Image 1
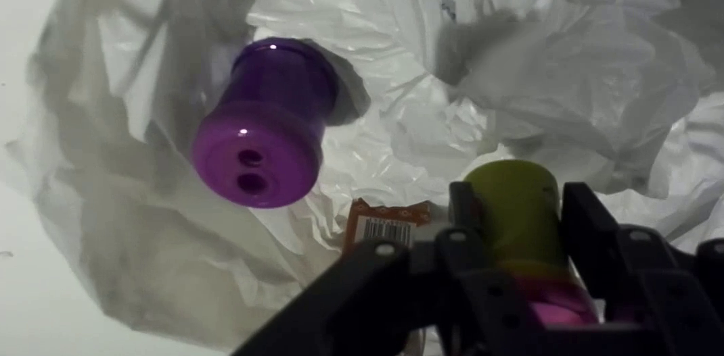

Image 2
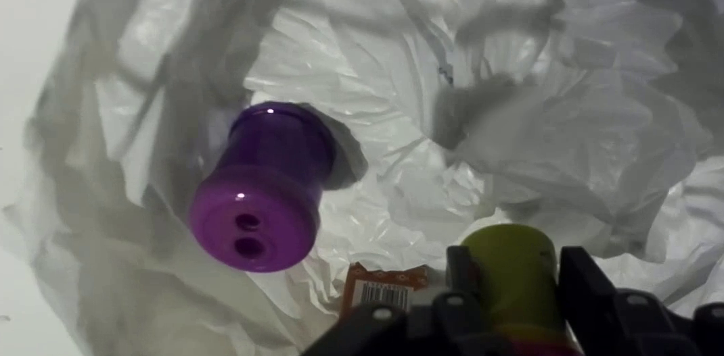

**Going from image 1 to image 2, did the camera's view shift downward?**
No.

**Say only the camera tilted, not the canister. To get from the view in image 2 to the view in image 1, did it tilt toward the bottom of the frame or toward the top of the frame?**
Toward the bottom of the frame.

